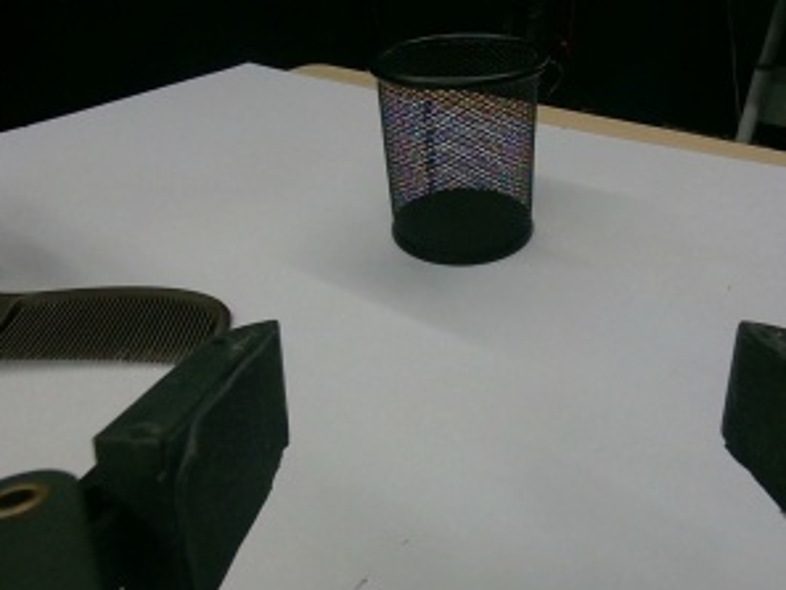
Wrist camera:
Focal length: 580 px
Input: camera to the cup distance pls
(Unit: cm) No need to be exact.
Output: 25
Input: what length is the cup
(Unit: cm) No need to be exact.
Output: 12
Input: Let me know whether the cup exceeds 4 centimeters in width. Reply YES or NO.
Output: YES
